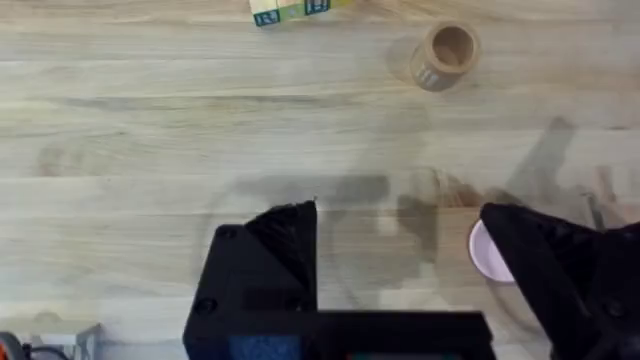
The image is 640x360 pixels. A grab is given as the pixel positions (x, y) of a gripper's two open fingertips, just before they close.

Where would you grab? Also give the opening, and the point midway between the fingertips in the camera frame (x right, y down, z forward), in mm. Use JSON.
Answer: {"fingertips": [[415, 37], [471, 81]], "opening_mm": 80, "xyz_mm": [142, -140, 409]}

